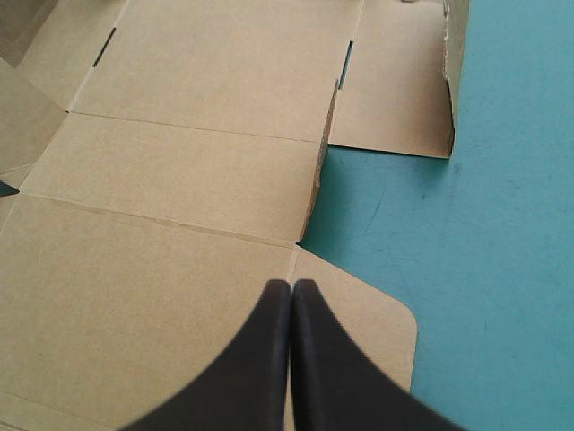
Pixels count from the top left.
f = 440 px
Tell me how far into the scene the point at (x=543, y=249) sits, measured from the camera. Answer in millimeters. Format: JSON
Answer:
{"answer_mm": 323}
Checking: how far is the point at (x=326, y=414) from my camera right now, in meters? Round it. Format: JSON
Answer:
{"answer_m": 0.06}
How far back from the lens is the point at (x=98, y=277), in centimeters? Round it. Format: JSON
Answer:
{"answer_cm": 37}
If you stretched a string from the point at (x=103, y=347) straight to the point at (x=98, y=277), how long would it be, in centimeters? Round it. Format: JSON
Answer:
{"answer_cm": 6}
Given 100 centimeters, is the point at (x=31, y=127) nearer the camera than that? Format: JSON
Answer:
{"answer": true}
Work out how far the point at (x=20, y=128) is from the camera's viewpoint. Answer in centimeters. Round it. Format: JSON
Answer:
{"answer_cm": 42}
